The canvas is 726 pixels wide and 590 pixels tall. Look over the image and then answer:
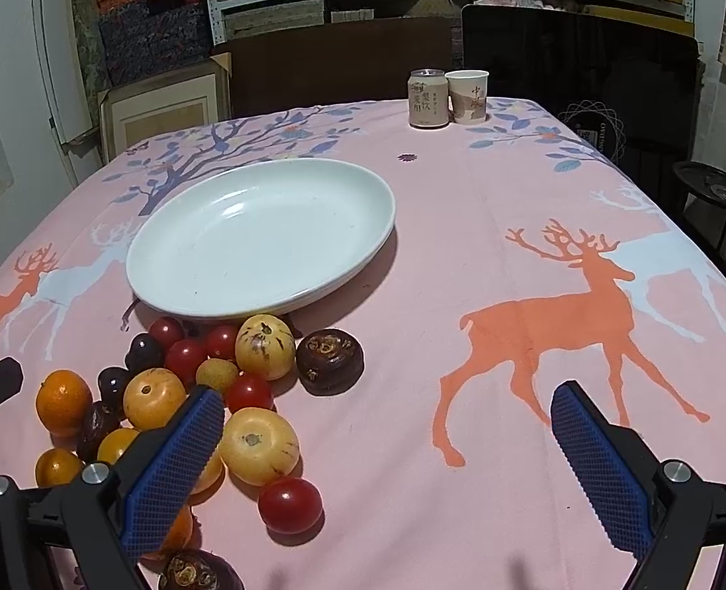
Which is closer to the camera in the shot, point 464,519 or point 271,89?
point 464,519

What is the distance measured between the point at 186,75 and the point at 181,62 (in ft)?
0.553

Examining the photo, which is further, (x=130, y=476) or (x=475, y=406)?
(x=475, y=406)

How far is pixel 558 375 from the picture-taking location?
23.3 cm

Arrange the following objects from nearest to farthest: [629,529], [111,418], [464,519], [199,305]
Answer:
1. [629,529]
2. [464,519]
3. [111,418]
4. [199,305]

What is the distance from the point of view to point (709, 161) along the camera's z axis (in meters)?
1.162

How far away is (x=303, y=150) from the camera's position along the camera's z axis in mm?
579

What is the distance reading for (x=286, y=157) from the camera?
565mm

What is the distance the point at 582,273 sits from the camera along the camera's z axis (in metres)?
0.301

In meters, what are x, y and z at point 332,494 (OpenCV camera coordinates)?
(-0.017, 0.104, 0.195)

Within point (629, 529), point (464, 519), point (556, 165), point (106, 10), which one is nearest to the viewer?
point (629, 529)

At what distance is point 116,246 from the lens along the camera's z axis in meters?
0.422

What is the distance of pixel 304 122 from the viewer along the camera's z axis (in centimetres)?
68.2

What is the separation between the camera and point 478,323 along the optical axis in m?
0.277

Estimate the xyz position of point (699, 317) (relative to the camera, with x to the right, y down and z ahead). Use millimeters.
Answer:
(256, 22, 234)

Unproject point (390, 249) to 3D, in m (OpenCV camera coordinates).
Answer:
(0.024, -0.040, 0.358)

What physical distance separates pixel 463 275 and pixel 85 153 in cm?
179.3

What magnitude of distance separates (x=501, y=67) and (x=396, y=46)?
1.244 feet

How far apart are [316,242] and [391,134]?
1.034 feet

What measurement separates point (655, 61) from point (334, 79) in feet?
4.067

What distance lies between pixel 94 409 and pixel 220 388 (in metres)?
0.088

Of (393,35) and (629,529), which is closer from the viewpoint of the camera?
(629,529)

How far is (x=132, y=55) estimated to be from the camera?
135.3 cm
